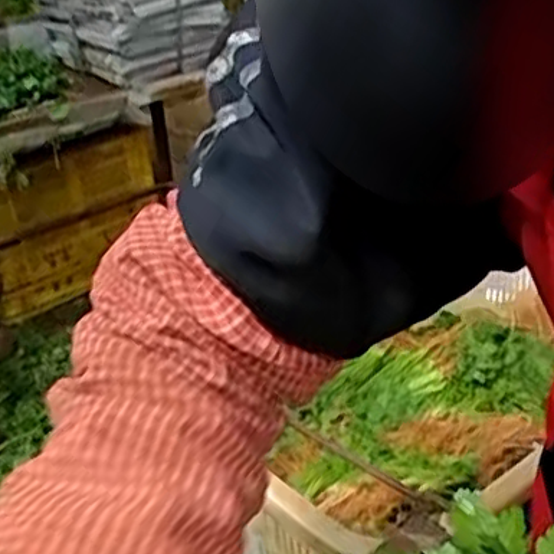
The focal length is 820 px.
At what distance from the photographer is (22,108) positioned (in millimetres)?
1448

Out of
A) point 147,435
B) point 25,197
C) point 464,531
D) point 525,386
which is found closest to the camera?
point 147,435

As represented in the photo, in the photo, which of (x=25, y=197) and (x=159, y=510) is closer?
(x=159, y=510)

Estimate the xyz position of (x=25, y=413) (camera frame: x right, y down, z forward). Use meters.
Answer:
(-0.566, 0.307, 1.856)

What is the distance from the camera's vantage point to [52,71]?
1.527 meters

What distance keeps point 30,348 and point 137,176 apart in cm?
53.8

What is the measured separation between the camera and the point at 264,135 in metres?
0.297

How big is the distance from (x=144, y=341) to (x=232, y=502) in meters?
0.076

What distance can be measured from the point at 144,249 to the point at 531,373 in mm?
836

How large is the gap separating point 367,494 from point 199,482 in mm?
516

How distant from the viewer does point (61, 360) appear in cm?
204.5

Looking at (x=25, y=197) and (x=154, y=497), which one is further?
(x=25, y=197)

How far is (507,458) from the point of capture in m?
0.824

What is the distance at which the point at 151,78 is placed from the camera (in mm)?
1576

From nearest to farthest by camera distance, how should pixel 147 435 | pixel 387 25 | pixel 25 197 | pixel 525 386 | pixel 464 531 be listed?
pixel 387 25, pixel 147 435, pixel 464 531, pixel 525 386, pixel 25 197

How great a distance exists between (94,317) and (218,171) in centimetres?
10.0

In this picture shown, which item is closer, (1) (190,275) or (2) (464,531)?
(1) (190,275)

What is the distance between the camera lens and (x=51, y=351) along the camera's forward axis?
2.065 metres

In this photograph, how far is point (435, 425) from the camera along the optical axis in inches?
37.88

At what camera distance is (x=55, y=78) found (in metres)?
1.517

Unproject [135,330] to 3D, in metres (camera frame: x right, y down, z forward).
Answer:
(-0.060, 0.023, 0.350)

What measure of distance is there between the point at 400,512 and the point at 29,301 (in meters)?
1.657

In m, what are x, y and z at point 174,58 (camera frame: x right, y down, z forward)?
(-0.199, -0.426, 1.592)
